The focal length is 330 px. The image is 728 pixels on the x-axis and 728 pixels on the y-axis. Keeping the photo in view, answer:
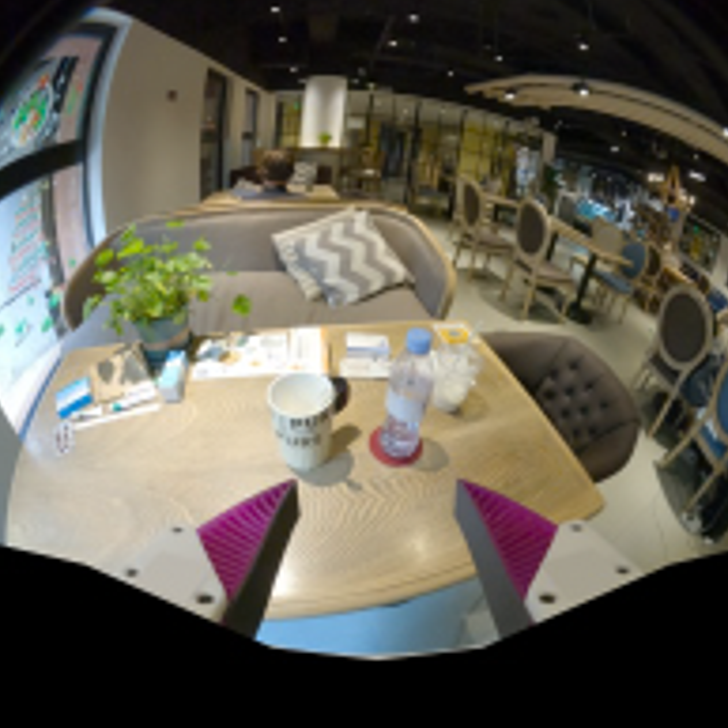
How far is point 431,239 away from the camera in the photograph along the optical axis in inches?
55.46

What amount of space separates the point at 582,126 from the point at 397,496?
6.629 metres

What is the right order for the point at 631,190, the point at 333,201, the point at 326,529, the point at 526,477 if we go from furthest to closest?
1. the point at 631,190
2. the point at 333,201
3. the point at 526,477
4. the point at 326,529

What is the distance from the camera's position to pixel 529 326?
8.165ft

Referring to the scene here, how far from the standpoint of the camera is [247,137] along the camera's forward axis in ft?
14.438

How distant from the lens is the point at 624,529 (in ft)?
3.406

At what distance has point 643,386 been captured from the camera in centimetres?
196.0

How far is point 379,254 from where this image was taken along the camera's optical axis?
1.413 meters

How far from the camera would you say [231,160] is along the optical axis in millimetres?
3825

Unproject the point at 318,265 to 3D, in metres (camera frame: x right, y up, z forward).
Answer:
(-0.195, 0.416, 1.352)

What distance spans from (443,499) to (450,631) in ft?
2.519

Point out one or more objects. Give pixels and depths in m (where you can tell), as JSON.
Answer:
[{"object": "clear plastic water bottle", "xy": [409, 390]}, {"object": "potted green plant", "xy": [152, 296], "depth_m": 0.538}, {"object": "striped cushion", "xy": [337, 250], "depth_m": 1.363}, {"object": "small red coaster", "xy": [394, 458], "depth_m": 0.514}, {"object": "white mug", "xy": [303, 416], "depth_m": 0.402}, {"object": "light wooden table", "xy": [182, 488], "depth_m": 0.422}]

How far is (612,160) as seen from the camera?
3923 mm

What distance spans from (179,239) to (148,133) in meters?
1.253

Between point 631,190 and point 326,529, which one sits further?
point 631,190

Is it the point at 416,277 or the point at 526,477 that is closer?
the point at 526,477

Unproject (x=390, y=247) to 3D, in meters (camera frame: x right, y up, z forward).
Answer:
(0.124, 0.567, 1.527)

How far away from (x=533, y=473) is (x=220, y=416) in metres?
0.563
